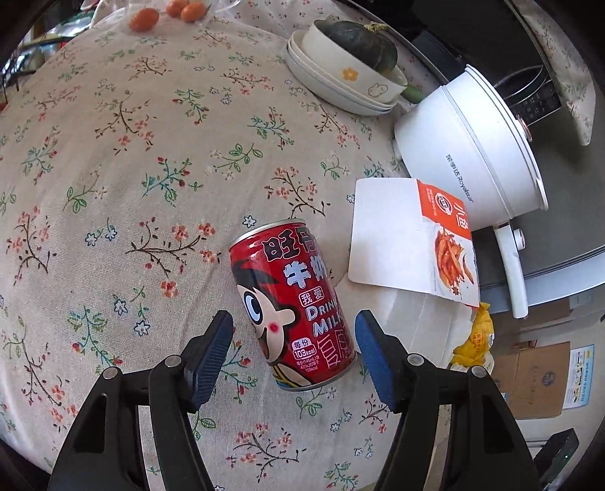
> Edge to edge, how wide is the red milk-drink can?
1.8 inches
> hey which is further back, the torn cardboard box or the floral tablecloth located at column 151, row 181
The torn cardboard box
> Guess how far the white electric pot is from the lens.
7.9 inches
